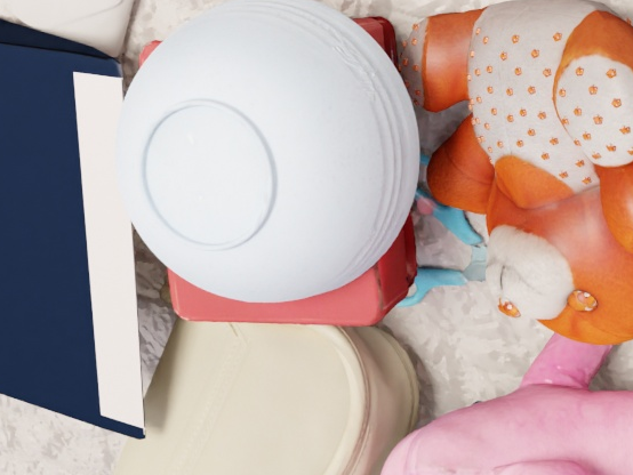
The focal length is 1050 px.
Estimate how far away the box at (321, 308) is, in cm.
56.3
